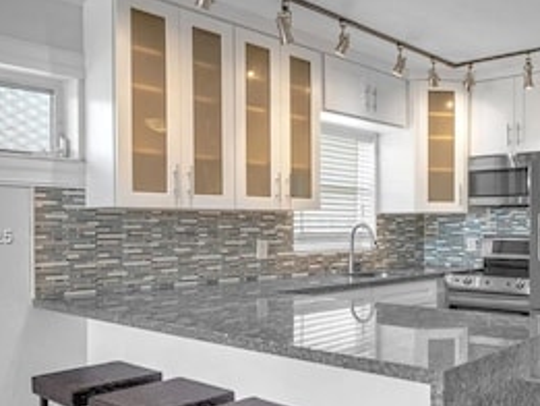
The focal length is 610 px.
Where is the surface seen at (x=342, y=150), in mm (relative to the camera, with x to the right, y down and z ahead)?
(561, -390, 4555)

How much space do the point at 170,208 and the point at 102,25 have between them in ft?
2.94

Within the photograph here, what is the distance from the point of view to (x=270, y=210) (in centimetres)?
363

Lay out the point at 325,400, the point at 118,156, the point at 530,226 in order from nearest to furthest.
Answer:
the point at 325,400 < the point at 118,156 < the point at 530,226

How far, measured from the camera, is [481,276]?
4.07m

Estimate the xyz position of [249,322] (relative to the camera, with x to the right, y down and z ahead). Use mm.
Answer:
(-55, 396, 2055)

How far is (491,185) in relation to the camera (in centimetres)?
431

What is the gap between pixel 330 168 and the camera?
447cm

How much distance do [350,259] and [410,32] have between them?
1.57 m

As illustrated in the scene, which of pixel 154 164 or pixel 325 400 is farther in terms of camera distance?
pixel 154 164

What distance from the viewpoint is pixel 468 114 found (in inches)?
176

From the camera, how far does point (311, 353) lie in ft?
5.24

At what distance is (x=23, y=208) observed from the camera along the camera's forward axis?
3.13 meters

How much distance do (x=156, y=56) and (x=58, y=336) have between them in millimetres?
1429

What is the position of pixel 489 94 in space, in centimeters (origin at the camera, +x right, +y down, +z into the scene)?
(164, -82, 435)

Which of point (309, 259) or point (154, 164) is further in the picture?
point (309, 259)

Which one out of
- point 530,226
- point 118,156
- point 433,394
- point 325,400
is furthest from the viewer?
point 530,226

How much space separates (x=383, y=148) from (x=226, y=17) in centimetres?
175

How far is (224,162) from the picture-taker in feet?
11.1

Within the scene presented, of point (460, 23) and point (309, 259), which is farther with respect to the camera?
point (309, 259)

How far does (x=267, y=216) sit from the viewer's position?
397 centimetres

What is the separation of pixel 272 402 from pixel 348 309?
0.46 metres

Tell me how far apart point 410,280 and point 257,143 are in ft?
4.60
